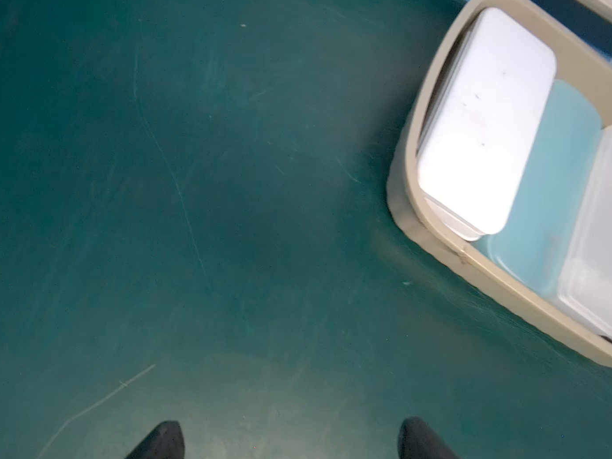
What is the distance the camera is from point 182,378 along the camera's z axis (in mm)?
204

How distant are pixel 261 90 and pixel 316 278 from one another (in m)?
0.163

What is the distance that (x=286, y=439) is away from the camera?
216 millimetres

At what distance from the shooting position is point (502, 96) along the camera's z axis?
0.866 ft

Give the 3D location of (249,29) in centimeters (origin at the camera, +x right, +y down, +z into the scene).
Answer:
(-5.3, -17.2, 27.8)

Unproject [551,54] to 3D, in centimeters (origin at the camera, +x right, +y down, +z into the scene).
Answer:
(22.8, -15.2, 29.2)

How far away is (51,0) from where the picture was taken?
0.770 feet

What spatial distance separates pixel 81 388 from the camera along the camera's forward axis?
7.38 inches

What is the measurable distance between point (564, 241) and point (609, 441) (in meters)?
0.203

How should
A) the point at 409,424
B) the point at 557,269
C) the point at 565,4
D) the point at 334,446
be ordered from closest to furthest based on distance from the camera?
the point at 409,424, the point at 334,446, the point at 557,269, the point at 565,4

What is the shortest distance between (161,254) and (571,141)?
0.378 metres

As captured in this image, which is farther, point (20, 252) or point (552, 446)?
point (552, 446)

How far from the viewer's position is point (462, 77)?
25.6 centimetres

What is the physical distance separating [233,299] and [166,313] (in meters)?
0.049

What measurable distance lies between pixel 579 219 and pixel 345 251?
0.214 m

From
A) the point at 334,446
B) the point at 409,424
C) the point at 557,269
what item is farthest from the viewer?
the point at 557,269

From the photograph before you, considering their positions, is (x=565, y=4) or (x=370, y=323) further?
(x=565, y=4)

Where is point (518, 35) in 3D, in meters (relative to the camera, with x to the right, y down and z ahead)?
(0.192, -0.164, 0.285)

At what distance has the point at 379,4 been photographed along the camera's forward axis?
32.6cm

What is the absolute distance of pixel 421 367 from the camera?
25.4cm

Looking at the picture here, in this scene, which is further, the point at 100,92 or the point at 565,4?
the point at 565,4

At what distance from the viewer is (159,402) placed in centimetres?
19.8
